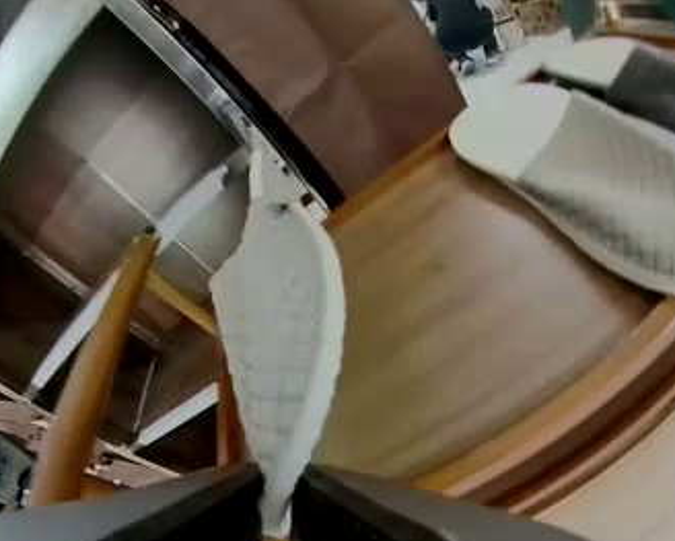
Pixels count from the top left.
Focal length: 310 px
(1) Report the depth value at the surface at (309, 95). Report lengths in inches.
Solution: 15.3
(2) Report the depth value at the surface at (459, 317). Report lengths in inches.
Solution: 8.2
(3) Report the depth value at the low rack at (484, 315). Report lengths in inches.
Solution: 7.8
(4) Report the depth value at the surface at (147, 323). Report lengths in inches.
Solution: 35.6
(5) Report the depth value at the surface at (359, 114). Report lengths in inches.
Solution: 16.7
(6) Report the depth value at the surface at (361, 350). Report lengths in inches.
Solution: 9.2
